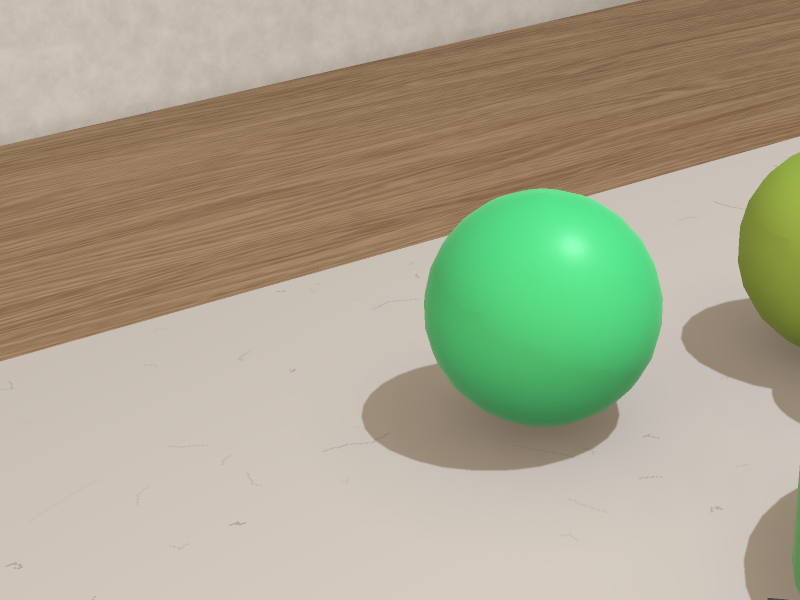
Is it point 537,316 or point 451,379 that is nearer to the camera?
point 537,316

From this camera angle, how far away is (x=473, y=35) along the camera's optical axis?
13.379 feet

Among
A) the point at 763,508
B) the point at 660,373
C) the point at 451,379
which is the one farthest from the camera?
the point at 660,373

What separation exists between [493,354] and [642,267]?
0.131 ft

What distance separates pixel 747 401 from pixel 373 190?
2501 millimetres

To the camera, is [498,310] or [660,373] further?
[660,373]

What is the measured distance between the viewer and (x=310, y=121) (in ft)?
10.898

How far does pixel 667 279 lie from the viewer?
0.404m

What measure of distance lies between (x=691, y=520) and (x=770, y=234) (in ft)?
0.280

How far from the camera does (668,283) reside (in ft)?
1.317

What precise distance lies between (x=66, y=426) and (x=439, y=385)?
0.095 meters

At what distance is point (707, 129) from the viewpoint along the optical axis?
10.180 ft

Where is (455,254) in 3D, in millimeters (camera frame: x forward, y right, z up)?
(306, 13, 10)

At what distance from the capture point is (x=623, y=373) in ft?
0.994

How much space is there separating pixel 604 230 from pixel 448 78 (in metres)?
3.399

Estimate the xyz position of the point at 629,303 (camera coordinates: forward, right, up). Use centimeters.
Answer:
(29.8, 5.1, -0.1)

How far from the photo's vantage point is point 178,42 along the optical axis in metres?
3.467

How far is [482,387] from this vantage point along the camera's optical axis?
0.305 meters

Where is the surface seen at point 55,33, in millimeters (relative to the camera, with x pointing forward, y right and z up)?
(3254, -839, 649)

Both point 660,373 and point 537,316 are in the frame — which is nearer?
point 537,316

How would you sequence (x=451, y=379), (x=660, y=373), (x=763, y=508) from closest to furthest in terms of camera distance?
(x=763, y=508) < (x=451, y=379) < (x=660, y=373)

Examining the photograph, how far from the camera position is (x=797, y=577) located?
26.1 centimetres
